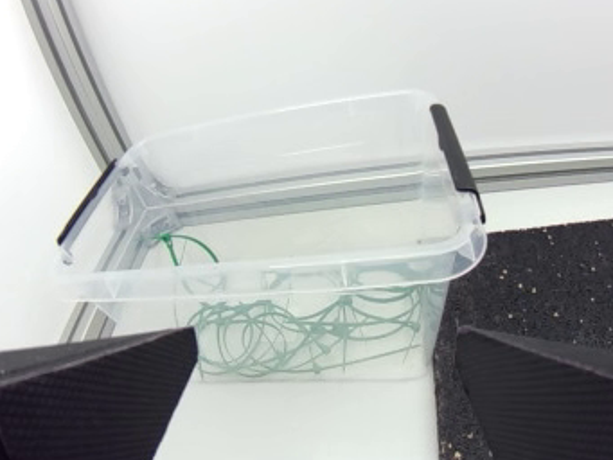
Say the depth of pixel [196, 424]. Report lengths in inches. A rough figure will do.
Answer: about 13 inches
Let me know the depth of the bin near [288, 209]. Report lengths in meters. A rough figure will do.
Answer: about 0.51 meters
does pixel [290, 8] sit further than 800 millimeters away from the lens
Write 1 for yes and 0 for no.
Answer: 0
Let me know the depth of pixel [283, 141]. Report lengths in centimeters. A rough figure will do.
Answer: about 35 centimeters
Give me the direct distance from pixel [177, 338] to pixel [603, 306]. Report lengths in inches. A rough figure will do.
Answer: about 14 inches
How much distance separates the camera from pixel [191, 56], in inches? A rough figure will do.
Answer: about 17 inches
